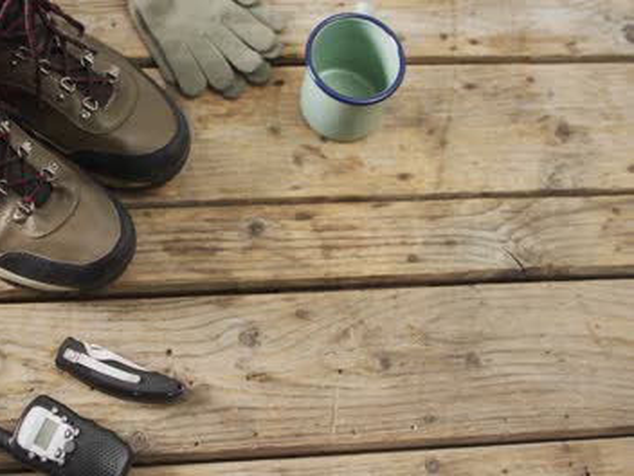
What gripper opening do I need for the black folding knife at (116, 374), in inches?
~1.2in.
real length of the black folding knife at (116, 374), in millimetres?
~100mm.
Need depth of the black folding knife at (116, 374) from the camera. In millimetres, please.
~987mm.
